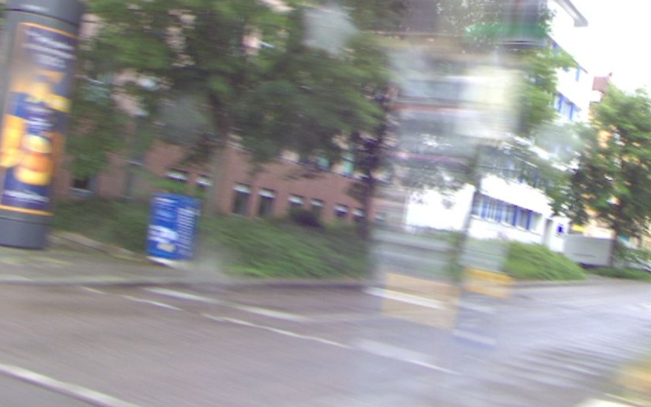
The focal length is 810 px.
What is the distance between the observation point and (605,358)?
10476mm

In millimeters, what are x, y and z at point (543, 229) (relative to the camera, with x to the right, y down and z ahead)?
(16795, 1909, 61024)

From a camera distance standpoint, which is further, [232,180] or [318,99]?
[232,180]

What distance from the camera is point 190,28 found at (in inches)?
745

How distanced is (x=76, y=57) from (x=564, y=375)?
38.7ft

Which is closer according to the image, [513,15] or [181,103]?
[513,15]

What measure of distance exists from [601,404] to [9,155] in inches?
491

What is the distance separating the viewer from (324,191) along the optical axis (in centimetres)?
3696

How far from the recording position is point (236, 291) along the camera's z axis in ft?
49.8

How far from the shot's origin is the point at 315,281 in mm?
17664

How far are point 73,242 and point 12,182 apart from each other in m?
2.87

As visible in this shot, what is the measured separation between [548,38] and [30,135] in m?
14.3

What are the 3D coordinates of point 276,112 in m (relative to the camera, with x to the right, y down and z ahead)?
(-1.27, -2.34, 21.99)

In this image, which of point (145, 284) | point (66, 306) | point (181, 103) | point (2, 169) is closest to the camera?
point (66, 306)

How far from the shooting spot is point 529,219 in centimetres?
5862

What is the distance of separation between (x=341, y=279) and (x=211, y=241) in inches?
135

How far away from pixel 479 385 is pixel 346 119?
12744 millimetres

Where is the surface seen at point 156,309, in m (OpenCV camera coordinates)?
(-2.18, 1.34, 10.88)

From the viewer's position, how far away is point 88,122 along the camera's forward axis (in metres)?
20.8

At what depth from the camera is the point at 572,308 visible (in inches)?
805

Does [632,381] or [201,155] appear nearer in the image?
[632,381]

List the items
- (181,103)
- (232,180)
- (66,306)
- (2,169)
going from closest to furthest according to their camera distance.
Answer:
(66,306) → (2,169) → (181,103) → (232,180)

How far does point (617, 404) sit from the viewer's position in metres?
7.76
